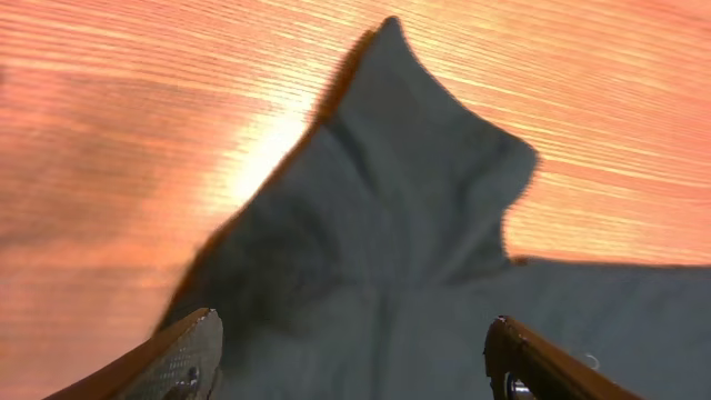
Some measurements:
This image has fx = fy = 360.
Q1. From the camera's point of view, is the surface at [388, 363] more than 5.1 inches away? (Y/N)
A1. Y

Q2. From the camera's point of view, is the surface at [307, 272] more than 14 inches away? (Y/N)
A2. N

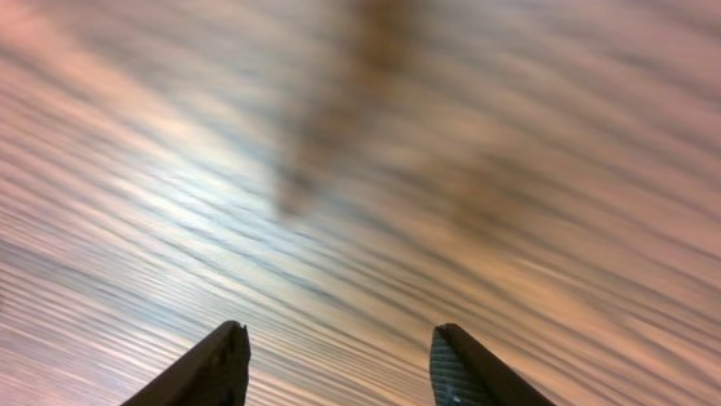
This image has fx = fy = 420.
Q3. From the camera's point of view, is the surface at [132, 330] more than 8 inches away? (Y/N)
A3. N

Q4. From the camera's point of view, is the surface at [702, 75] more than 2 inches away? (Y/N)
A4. Y

